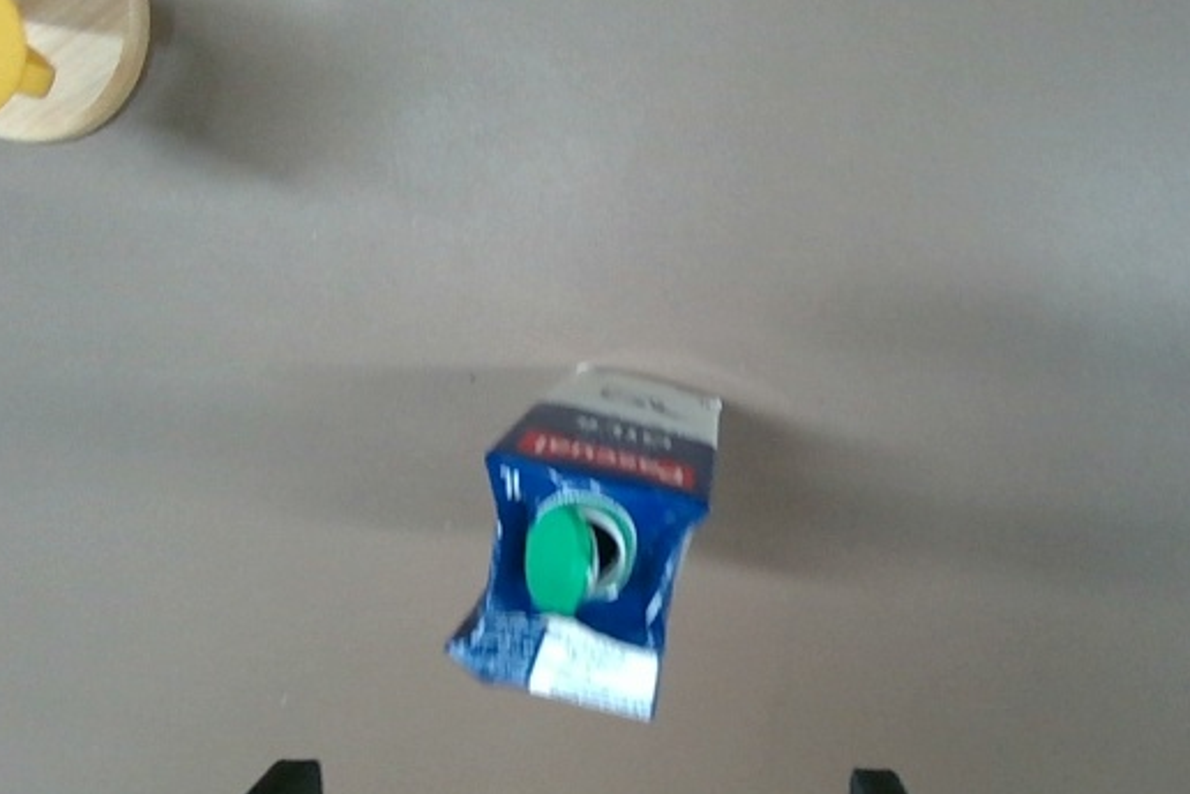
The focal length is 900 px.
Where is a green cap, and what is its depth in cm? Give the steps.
Pixel: (561, 543)
Endpoints: (561, 506), (561, 615)
Size in the image = 615 - 506 = 109 px
Actual size: about 3.3 cm
Distance from the camera = focal length * actual size / size in the image = 900 * 3.3 / 109 = 27.2 cm
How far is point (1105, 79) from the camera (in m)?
0.397
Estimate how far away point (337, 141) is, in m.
0.434
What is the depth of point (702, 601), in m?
0.483
